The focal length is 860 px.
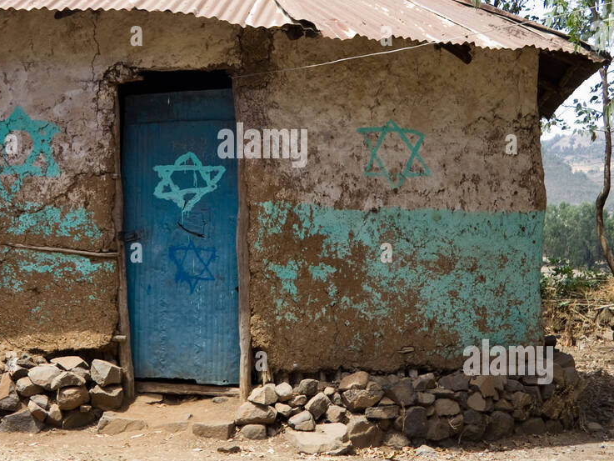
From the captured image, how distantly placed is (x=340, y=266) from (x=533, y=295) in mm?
1728

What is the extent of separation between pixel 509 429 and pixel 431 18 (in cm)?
313

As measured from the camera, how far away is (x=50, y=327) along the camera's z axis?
6213mm

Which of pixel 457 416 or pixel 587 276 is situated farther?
pixel 587 276

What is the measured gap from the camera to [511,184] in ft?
22.5

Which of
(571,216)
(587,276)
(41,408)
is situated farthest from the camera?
(571,216)

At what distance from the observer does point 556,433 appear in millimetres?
6830

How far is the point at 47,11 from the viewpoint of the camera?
620 centimetres

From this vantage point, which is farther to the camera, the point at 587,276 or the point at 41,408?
the point at 587,276

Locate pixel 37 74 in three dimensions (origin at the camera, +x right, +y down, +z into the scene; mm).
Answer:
(-1998, -1152, 6254)

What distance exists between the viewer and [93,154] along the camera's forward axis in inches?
244

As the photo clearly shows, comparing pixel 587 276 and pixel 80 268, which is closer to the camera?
pixel 80 268

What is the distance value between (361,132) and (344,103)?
25cm

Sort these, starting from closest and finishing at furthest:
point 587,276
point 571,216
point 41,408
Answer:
point 41,408 < point 587,276 < point 571,216

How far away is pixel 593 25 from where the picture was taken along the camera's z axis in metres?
6.71

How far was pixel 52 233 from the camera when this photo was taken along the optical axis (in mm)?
6216

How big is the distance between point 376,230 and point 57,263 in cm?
233

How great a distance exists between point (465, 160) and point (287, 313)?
1.83 meters

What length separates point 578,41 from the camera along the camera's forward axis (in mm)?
6748

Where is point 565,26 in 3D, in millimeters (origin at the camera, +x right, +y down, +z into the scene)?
(2063, -1635, 6949)

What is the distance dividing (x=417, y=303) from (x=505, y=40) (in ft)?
6.65

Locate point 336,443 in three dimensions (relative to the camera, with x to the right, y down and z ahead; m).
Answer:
(0.19, 1.42, 5.85)

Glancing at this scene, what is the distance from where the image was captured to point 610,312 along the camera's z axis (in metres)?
12.3
